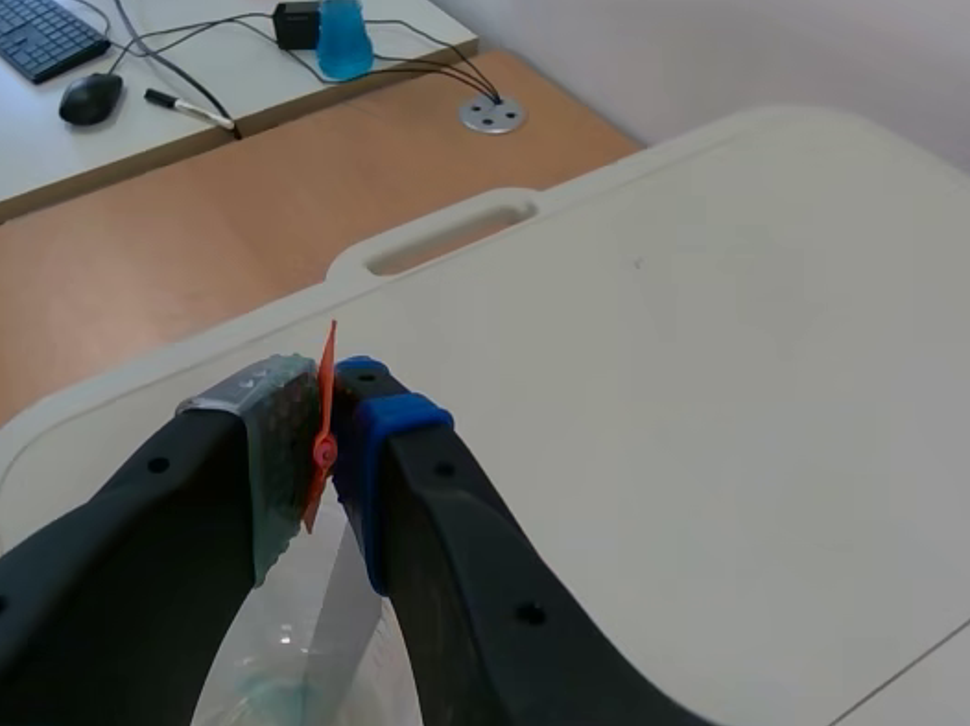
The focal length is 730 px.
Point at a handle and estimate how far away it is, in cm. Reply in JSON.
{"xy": [412, 244], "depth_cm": 39.2}
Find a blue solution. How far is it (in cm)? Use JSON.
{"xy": [342, 48], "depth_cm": 84.4}
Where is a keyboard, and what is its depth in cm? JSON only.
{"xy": [26, 30], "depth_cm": 94.5}
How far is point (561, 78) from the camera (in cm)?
85.1
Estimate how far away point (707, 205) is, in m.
0.389
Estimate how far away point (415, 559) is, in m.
0.085
